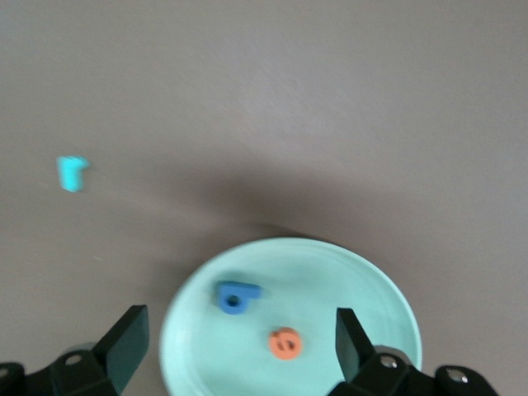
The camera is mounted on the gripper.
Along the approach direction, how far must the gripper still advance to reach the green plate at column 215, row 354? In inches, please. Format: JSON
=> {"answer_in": 3.8}
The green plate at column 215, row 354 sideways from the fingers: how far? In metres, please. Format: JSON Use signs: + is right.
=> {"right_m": -0.031}
